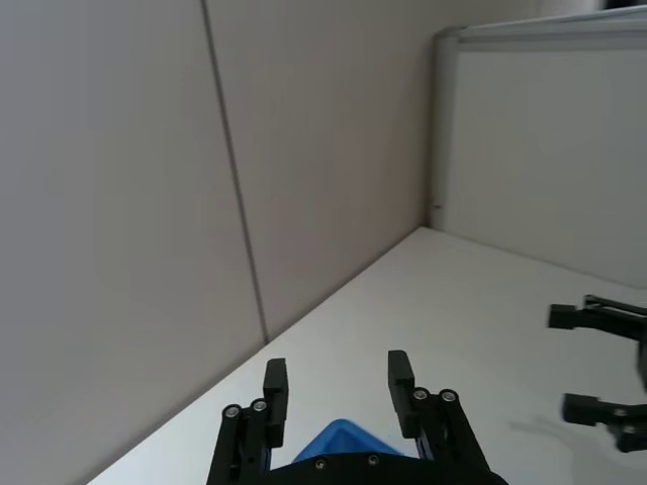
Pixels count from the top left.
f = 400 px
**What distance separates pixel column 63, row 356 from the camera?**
That's 13.4in.

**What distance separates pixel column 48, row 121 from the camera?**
That's 11.5in.

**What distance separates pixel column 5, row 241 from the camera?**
That's 11.4in.

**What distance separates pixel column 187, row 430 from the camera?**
That's 16.7in.

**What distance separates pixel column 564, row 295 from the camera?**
That's 23.4in.

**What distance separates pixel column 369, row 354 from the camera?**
That's 20.2in.

